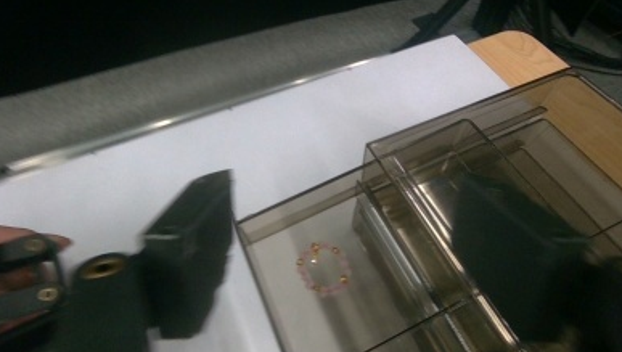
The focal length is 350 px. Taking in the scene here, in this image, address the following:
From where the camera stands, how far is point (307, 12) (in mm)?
1226

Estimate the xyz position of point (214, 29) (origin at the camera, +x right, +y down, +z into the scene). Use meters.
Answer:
(-0.323, -0.490, 1.163)

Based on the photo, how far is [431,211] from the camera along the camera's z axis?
0.154 m

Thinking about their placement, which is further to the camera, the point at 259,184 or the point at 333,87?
the point at 333,87

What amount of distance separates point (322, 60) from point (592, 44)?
3.076 feet

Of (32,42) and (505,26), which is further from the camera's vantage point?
(505,26)

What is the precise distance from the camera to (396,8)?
1308mm

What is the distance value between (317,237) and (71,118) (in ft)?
3.959

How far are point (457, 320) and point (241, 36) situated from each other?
1.237 metres

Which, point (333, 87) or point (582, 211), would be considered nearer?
point (582, 211)

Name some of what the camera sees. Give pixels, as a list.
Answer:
- pink bead bracelet [323,267]

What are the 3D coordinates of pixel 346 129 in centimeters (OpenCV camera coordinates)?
(3.1, -4.1, 31.0)

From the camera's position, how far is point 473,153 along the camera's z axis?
20.4 cm

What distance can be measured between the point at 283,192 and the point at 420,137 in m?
0.132

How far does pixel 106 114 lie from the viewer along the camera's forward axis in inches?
44.55

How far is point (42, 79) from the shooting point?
1117 mm

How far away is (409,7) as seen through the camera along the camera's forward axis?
131.4 cm

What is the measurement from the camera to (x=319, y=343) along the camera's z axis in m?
0.220
